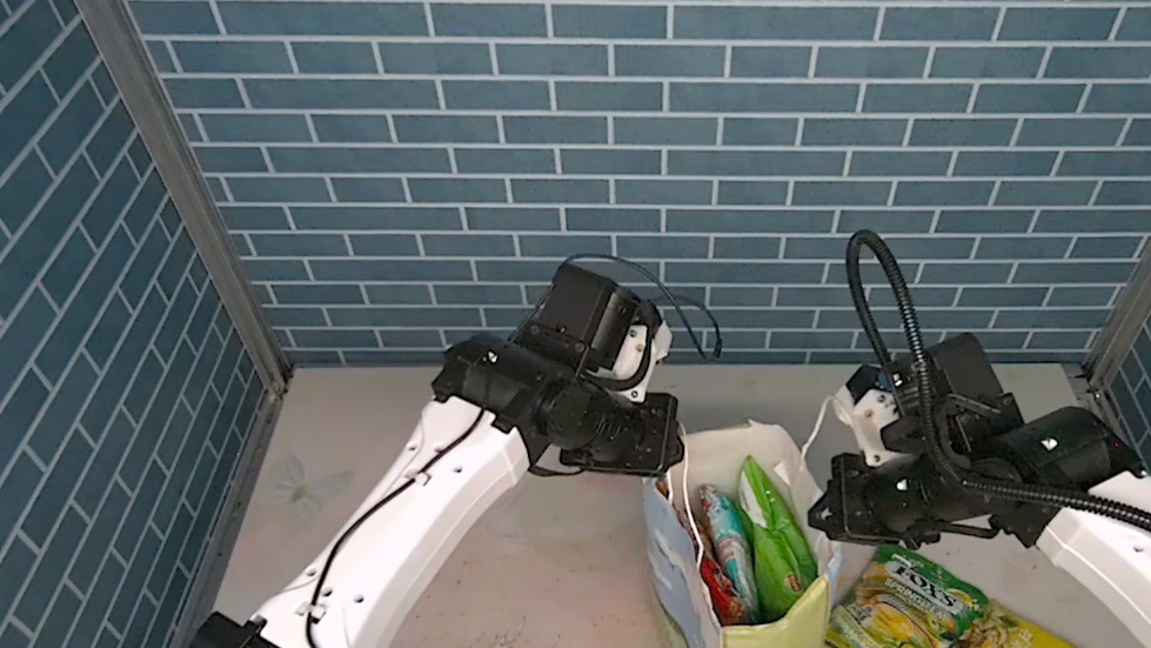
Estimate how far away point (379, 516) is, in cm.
50.1
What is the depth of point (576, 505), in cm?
108.1
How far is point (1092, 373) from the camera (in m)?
1.26
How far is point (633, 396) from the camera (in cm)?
71.4
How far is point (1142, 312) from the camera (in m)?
1.18
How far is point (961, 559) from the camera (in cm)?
104.1
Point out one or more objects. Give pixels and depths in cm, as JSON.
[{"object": "green Fox's Spring Tea candy bag", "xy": [897, 626], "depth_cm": 94.0}]
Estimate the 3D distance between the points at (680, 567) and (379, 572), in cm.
35.2
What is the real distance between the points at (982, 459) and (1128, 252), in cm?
75.2
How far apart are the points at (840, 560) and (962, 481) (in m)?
0.19
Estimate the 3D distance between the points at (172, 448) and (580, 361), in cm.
66.2
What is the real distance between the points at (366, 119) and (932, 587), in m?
0.83
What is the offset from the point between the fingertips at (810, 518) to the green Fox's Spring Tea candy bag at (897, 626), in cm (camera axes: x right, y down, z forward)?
12.3, 13.1, 16.3
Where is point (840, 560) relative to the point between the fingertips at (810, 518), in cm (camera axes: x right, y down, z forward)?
1.6, 3.2, -4.8
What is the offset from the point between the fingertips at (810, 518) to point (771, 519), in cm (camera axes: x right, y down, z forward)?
-2.5, 0.7, 7.3
